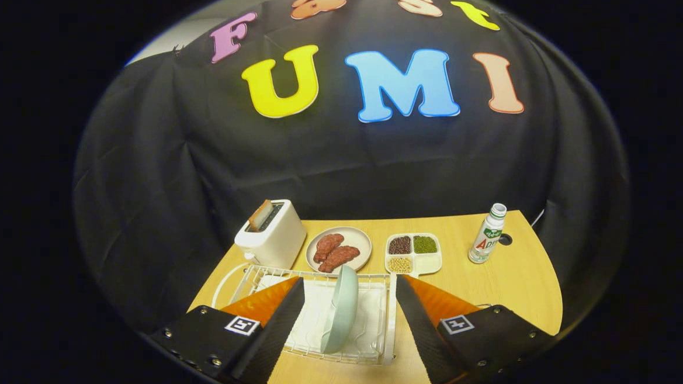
Operator: Please verify whether the lens is less than 75 cm from the wooden table at (501, 277). Yes or no?
Robot: yes
Operator: Camera-to-white toaster at (271, 239) range?
Robot: 45.8 cm
Operator: Is the distance from the camera to the dish rack at (378, 312) greater than the distance to the divided tray at (413, 254)? Yes or no?
Robot: no
Operator: What's the distance to the surface at (434, 135) from the camera position?
Robot: 56.7 cm
Operator: Depth reading at the plastic bottle at (488, 234)?
Robot: 33.5 cm
